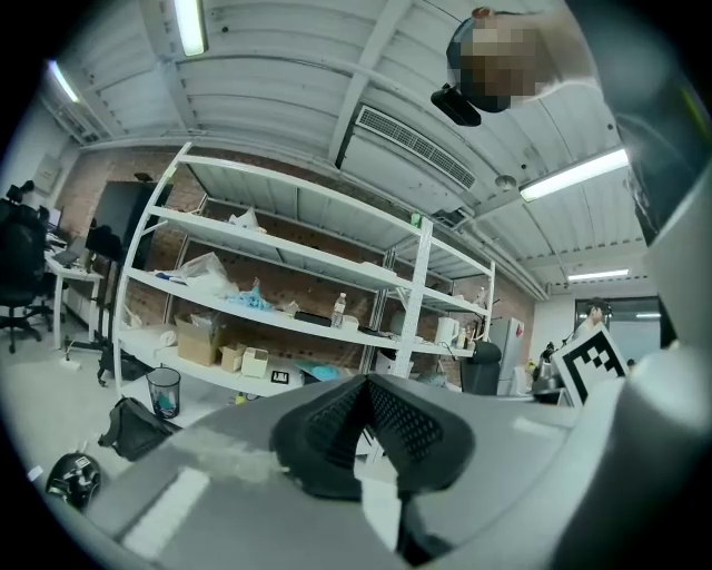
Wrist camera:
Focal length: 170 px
Give me the range from the camera to the white shelving rack located at (x=279, y=268).
(A) 1.01 meters (B) 1.42 meters (C) 0.51 meters (D) 0.71 meters
-> (B) 1.42 meters
what depth is the point at (x=348, y=134) at
(A) 1.23 meters (B) 4.06 meters (C) 2.23 meters (D) 7.38 meters
-> (A) 1.23 meters
What distance separates the point at (x=386, y=271) from the camera?
(A) 4.44 meters (B) 2.19 meters (C) 1.08 meters
-> (C) 1.08 meters
dist the point at (x=476, y=295) to the point at (x=348, y=134)?
(A) 2.65 meters (B) 1.87 meters
-> (A) 2.65 meters
